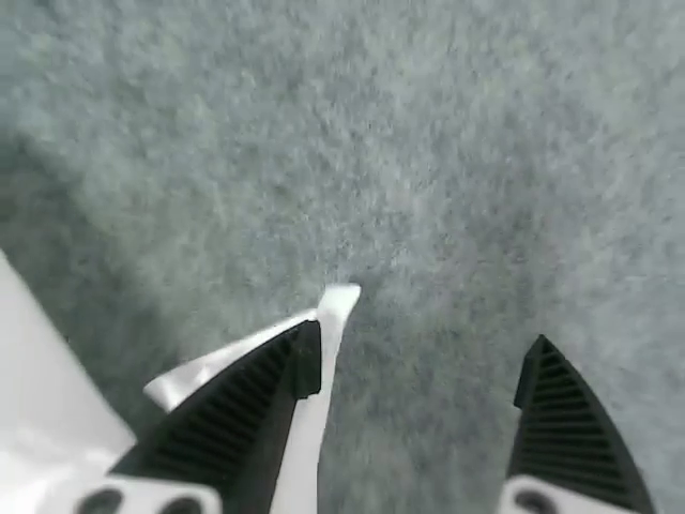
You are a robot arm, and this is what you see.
Between the surface at (289, 373) and the surface at (324, 295), which is further from where the shot was taken?
Answer: the surface at (324, 295)
Straight-line distance, the surface at (185, 137) to the surface at (301, 124)? A rough figure will do.
Answer: 3 cm
The surface at (427, 127) and the surface at (589, 466): which is further from the camera?
Answer: the surface at (427, 127)
